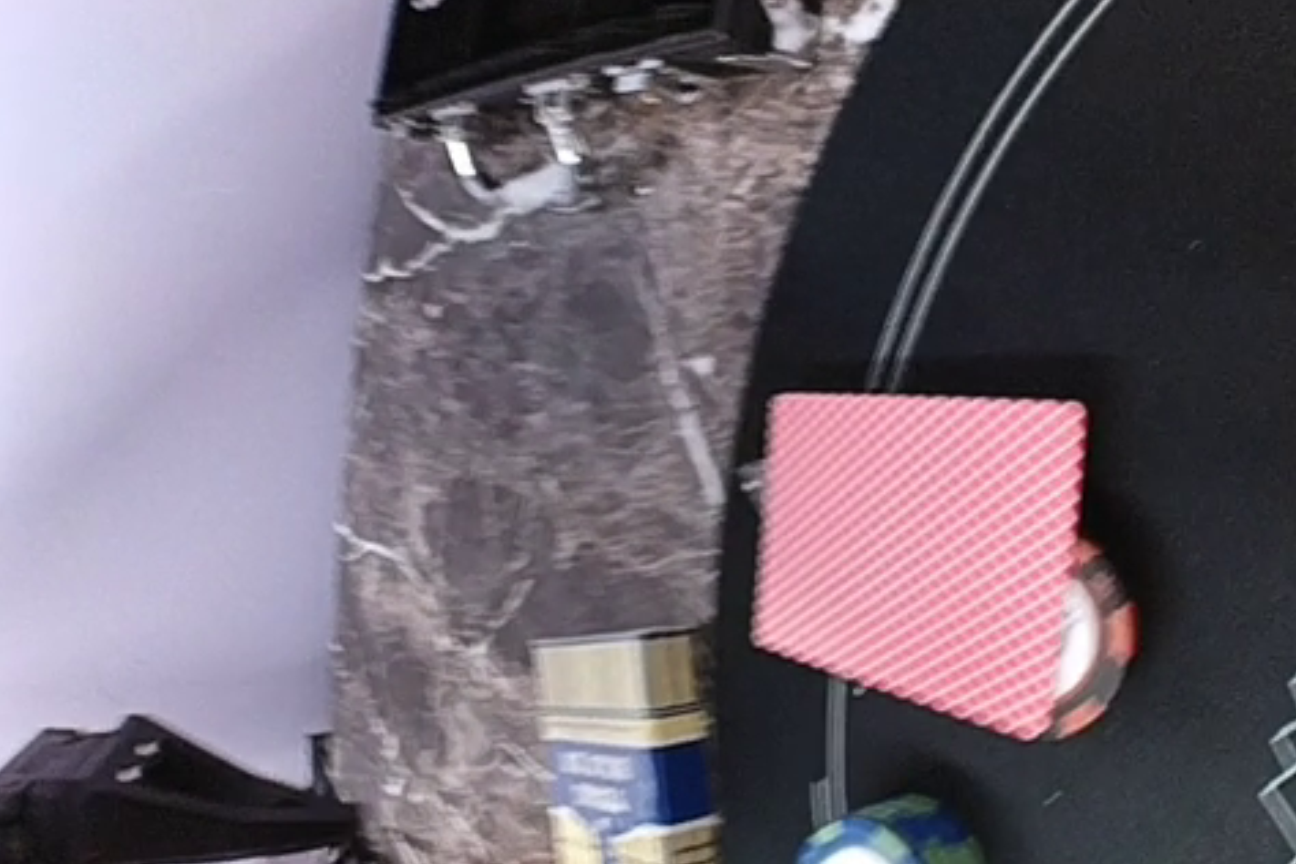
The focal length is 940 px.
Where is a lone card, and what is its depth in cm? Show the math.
Position in the image: (928, 556)
Opposite edges: (907, 698), (930, 398)
Size in pixels = √((930 - 907)² + (698 - 398)²) = 301 px
True size ≈ 6.4 cm
Distance from the camera = focal length · true size / size in pixels = 940 · 6.4 / 301 = 20.0 cm
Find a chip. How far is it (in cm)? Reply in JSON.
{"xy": [1100, 649], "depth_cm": 15.7}
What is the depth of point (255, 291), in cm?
55.1
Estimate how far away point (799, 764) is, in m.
0.240
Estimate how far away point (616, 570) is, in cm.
31.5
